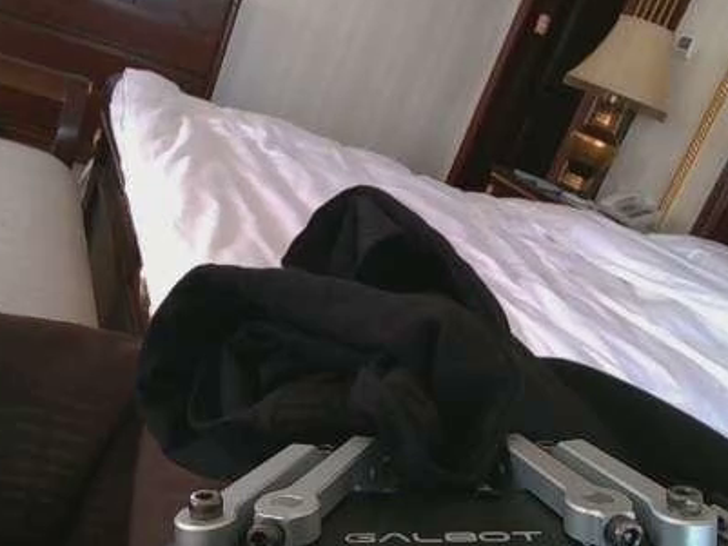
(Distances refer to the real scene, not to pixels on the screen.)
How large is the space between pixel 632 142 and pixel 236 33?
191.2cm

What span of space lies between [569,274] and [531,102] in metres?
2.840

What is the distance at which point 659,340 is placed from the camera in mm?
1174

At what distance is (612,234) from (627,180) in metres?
1.397

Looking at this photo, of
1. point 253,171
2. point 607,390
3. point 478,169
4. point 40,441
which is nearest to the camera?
point 607,390

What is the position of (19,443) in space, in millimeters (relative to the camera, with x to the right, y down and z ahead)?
(-206, 102, 433)

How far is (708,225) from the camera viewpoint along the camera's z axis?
8.399ft

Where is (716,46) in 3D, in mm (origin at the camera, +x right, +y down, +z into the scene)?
(1379, -888, 2743)

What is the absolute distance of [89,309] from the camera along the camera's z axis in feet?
3.193

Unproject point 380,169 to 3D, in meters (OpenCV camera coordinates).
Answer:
(0.039, -0.236, 1.632)

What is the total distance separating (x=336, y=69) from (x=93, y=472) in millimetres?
3479

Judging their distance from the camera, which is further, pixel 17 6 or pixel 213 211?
pixel 17 6

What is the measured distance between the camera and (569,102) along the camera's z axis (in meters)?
4.014

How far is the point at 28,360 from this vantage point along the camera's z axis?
0.423 metres

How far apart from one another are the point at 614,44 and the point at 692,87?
36.9 centimetres

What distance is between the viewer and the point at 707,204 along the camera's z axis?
2.586 metres

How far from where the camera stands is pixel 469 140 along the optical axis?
404.4 cm

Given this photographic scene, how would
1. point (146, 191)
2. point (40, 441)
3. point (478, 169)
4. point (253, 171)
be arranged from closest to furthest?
point (40, 441), point (146, 191), point (253, 171), point (478, 169)

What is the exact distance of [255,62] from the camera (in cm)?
355.0

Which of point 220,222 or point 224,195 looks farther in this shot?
point 224,195

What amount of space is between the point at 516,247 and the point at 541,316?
0.446 meters

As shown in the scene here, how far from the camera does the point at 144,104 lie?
125.8cm

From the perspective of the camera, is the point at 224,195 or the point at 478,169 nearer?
the point at 224,195
